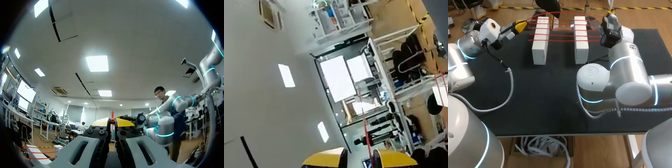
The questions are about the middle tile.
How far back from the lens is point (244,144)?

66.8 inches

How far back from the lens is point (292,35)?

196.0 inches

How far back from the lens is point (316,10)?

180.3 inches

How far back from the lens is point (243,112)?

76.9 inches

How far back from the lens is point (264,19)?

134.7 inches

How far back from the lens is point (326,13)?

184.2 inches

